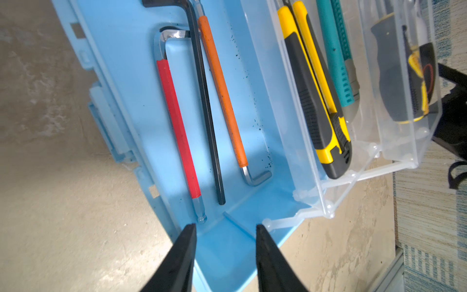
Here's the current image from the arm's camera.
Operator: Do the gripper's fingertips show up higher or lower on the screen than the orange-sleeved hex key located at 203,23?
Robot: Lower
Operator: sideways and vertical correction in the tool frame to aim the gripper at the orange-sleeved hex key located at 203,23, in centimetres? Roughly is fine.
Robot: Left: 2 cm and up: 11 cm
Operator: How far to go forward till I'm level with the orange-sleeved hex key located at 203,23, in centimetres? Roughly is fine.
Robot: ~14 cm
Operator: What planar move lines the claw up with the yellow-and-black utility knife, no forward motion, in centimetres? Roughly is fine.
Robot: Right: 8 cm and up: 5 cm
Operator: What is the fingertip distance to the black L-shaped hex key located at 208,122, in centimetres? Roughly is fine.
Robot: ~11 cm
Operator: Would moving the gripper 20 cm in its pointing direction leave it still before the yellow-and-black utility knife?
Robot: No
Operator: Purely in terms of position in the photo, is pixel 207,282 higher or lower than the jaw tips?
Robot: Lower
